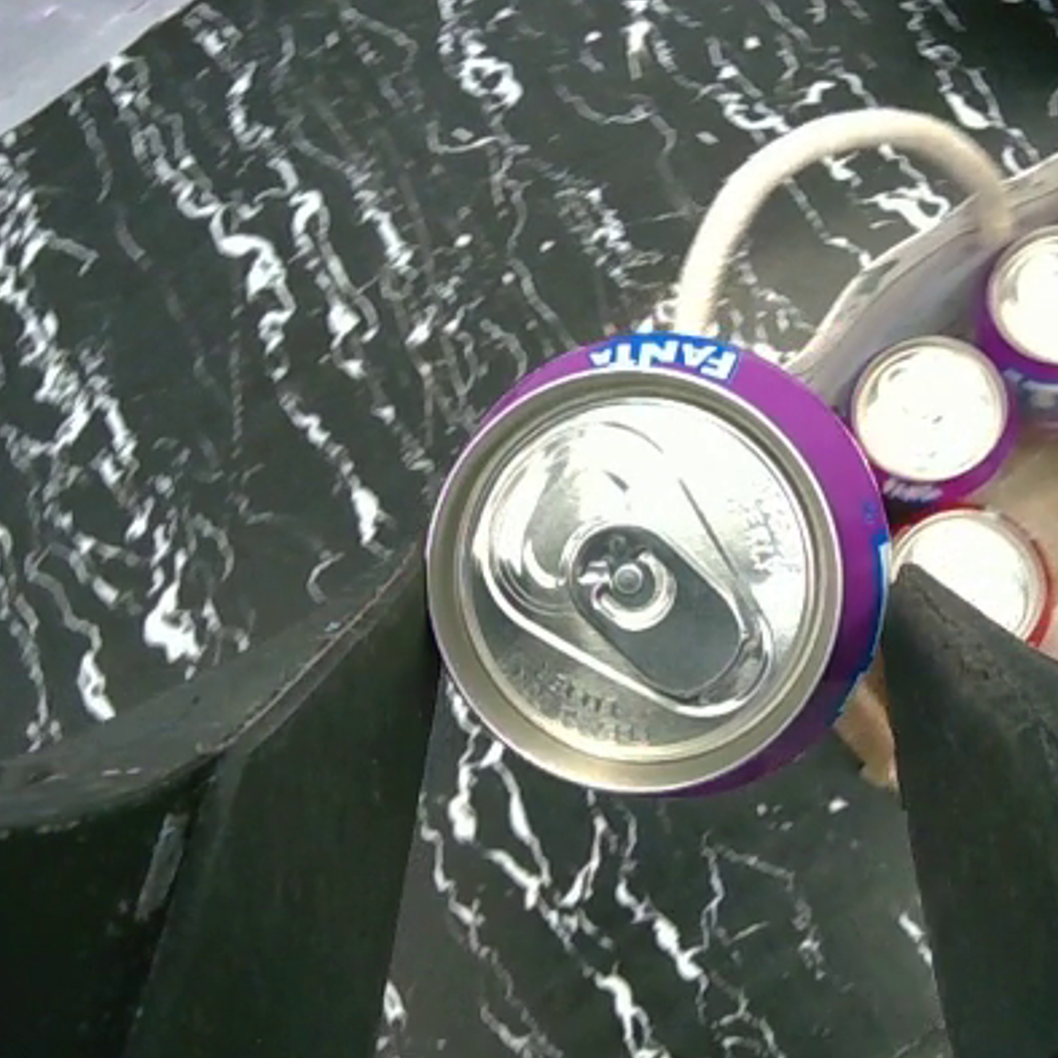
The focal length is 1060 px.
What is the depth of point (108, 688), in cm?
55.6
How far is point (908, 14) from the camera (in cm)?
54.8
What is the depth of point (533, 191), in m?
0.570
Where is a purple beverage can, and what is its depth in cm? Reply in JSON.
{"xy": [661, 551], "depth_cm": 12.9}
